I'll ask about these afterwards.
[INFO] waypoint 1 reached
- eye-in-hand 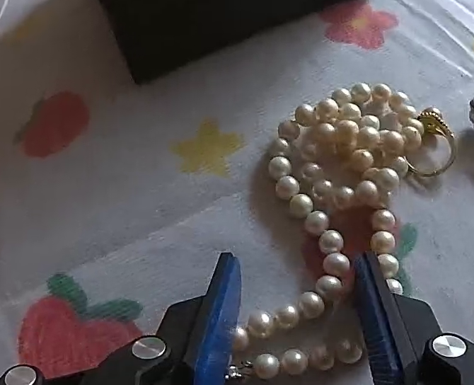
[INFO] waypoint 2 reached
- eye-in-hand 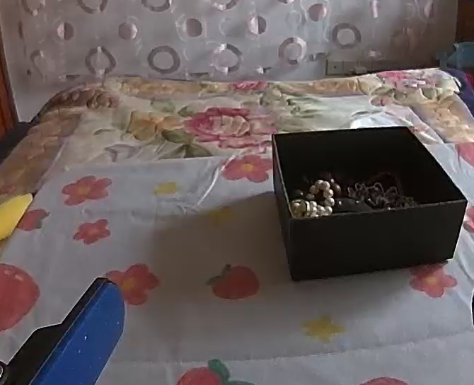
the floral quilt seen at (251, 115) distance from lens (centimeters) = 124.5
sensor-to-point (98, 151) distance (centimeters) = 103.5
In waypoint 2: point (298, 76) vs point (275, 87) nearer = point (275, 87)
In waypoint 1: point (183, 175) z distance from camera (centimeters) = 15.3
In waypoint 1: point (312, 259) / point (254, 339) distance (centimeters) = 3.0
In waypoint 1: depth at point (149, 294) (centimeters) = 13.3
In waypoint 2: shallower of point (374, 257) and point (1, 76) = point (374, 257)
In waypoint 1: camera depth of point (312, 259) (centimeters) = 13.1
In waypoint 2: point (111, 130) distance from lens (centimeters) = 114.4
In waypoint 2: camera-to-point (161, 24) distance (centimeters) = 198.3
